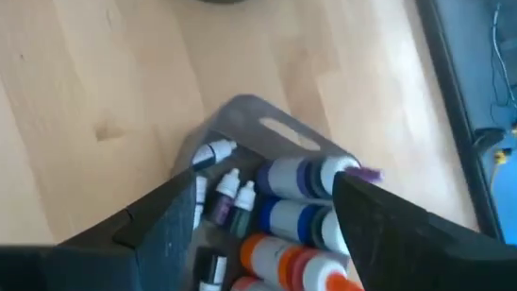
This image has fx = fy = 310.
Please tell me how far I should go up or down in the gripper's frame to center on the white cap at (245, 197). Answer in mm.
down 83 mm
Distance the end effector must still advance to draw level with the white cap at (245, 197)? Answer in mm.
134 mm
